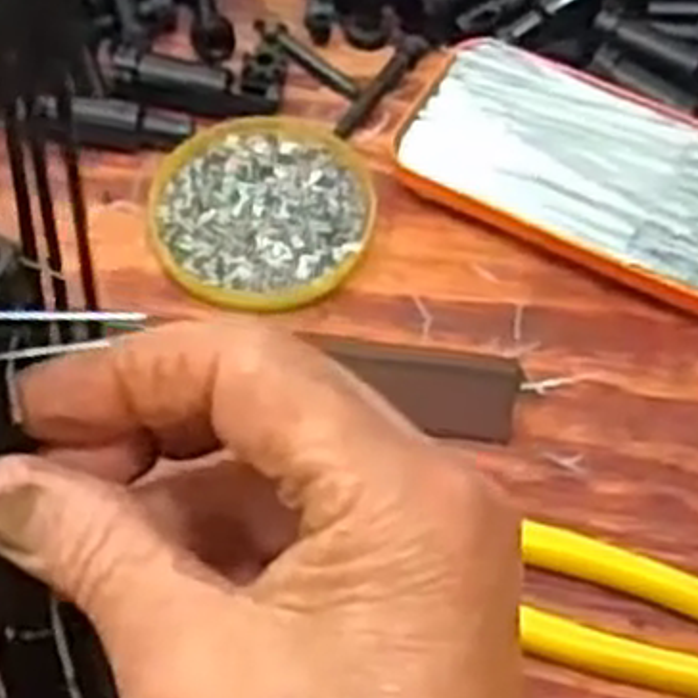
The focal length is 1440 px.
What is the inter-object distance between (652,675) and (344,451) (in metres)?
0.250

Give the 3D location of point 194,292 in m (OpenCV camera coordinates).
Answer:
(-0.057, -0.021, 0.532)

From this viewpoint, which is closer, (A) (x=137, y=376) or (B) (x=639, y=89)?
(A) (x=137, y=376)

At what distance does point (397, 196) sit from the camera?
556mm

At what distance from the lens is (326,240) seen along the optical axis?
542mm

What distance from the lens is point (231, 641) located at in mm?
236

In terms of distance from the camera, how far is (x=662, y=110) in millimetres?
561

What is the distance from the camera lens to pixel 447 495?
0.785 feet

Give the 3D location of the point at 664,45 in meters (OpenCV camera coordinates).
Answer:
(0.126, -0.121, 0.577)

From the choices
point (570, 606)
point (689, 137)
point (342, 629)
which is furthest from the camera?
point (689, 137)

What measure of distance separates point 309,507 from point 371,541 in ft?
0.040

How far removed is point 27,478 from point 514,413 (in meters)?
0.274

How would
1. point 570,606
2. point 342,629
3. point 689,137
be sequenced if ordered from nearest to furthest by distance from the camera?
point 342,629 → point 570,606 → point 689,137

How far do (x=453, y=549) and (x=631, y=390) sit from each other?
287 millimetres

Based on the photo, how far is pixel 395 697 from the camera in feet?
0.752

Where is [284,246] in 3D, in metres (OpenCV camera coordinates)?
(-0.024, -0.039, 0.541)

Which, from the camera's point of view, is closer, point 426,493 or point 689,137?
point 426,493

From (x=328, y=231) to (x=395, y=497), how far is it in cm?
31.7

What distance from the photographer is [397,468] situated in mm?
238

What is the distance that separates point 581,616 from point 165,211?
216 millimetres

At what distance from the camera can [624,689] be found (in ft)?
1.486

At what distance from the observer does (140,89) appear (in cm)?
56.9

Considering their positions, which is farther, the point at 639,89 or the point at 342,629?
the point at 639,89
